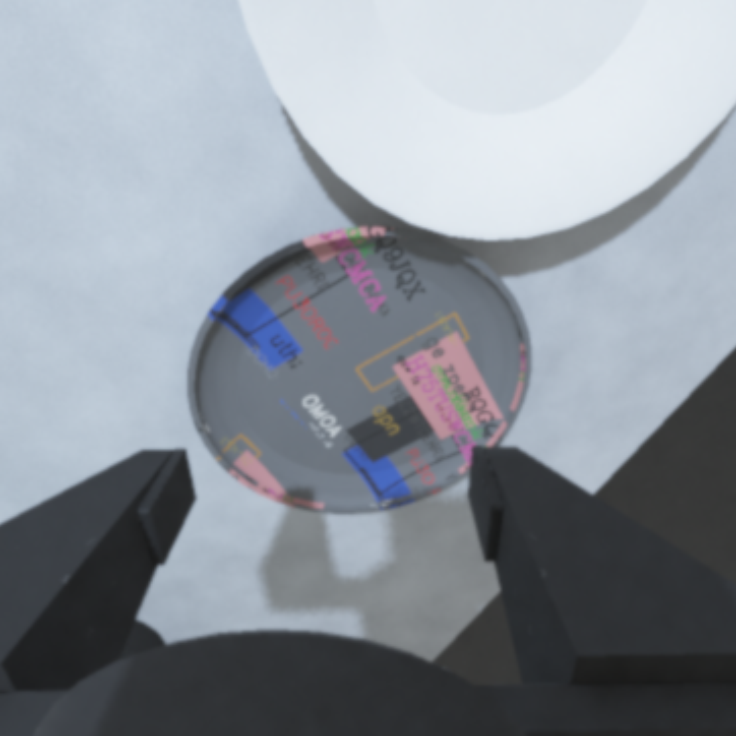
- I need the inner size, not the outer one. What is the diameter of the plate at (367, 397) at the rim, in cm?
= 13
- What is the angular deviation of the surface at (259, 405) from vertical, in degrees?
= 90
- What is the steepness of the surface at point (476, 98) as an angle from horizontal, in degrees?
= 0
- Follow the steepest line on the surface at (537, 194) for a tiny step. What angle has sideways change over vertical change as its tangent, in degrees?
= 58
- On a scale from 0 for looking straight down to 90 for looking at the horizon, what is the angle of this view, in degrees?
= 34
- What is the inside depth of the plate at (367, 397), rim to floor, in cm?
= 1
